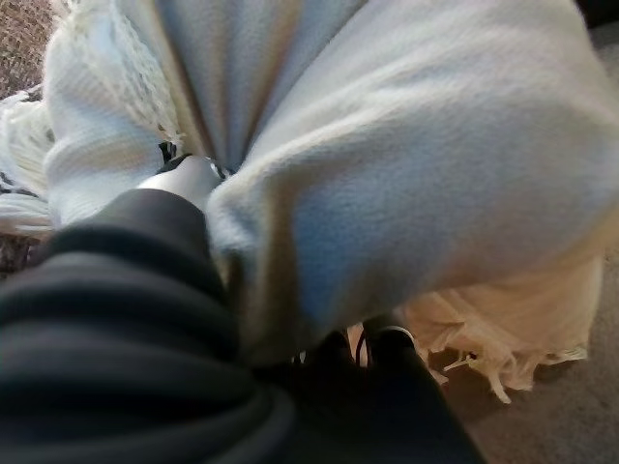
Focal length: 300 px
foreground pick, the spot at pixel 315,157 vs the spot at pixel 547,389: The spot at pixel 315,157
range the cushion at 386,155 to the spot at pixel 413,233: 17 millimeters
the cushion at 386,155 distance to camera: 60 millimeters
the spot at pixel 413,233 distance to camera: 63 millimeters
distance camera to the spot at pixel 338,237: 65 millimeters
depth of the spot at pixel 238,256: 65 millimeters
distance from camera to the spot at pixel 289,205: 65 millimeters
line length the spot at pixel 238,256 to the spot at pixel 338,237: 22 millimeters
